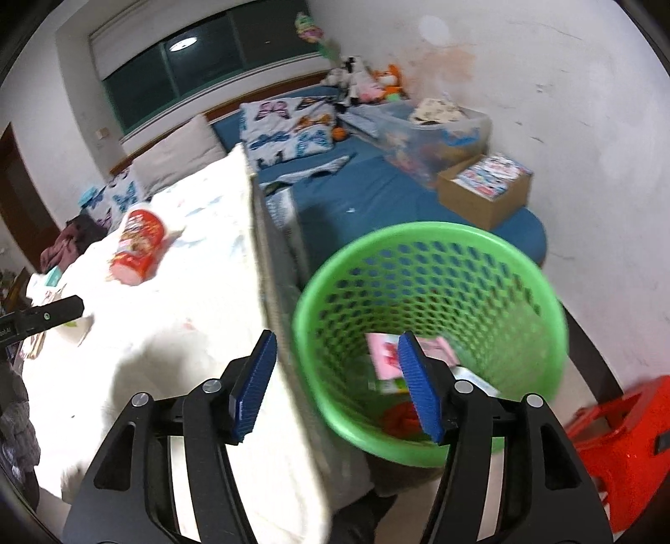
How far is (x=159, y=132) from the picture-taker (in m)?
1.673

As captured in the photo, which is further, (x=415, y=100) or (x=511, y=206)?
(x=415, y=100)

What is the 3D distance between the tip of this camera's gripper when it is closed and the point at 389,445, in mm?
99

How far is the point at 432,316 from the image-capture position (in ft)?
1.302

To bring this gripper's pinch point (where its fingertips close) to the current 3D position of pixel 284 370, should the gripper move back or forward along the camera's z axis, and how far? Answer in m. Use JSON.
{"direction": "forward", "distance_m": 0.054}

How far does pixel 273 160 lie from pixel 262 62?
4.381 feet

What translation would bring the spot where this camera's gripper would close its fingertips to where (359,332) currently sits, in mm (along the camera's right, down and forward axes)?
(31, 52, 228)

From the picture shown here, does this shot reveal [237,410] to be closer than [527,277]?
Yes

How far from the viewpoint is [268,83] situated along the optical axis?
175.3 cm

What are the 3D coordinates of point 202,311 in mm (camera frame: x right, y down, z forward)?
(-139, 43, 239)

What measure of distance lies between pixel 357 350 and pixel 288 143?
1.314m

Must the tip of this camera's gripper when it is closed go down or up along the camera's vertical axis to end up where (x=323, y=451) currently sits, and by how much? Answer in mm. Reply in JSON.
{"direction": "down", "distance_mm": 88}

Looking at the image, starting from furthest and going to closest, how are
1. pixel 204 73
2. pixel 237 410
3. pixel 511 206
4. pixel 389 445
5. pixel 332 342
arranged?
pixel 204 73 > pixel 511 206 > pixel 332 342 > pixel 389 445 > pixel 237 410

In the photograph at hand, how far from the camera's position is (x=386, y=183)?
91.2 cm

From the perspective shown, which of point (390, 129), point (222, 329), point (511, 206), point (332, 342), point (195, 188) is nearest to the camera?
point (222, 329)

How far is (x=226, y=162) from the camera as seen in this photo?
53.0 centimetres

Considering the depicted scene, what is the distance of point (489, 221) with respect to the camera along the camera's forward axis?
2.023 ft

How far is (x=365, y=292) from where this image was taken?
1.104ft

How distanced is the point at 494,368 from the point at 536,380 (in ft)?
0.432

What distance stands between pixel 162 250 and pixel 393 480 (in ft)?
1.705

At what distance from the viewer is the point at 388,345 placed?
1.023 feet

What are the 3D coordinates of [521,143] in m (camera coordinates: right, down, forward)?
(0.588, -0.406, 0.594)

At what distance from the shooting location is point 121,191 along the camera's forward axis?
122.0cm

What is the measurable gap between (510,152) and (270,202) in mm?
939

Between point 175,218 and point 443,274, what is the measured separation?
1.581ft

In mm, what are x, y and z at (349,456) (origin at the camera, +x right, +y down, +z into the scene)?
(11, 166, 185)

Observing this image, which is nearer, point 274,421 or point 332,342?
point 274,421
